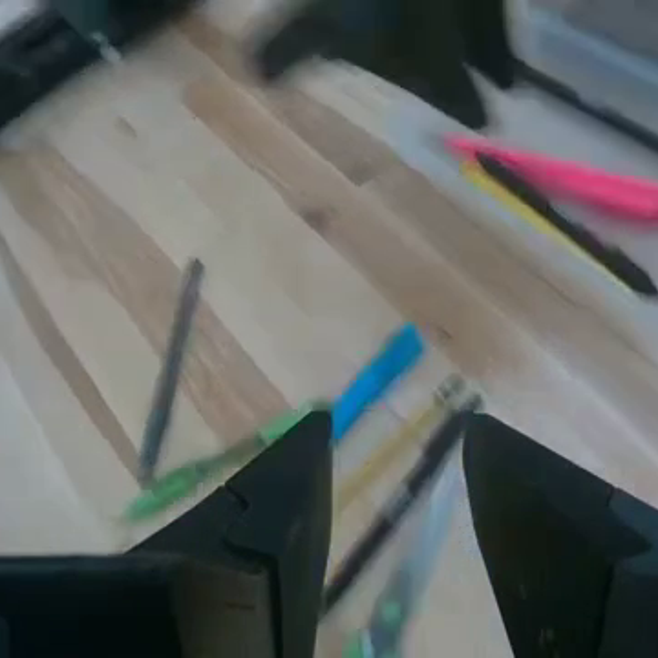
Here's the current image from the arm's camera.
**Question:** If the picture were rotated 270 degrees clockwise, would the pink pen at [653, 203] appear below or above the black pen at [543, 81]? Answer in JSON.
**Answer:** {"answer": "above"}

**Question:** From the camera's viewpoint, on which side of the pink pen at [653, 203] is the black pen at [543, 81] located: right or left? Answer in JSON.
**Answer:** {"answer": "left"}

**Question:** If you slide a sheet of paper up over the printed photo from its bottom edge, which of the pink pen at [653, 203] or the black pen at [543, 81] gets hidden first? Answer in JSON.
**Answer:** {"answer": "the pink pen"}

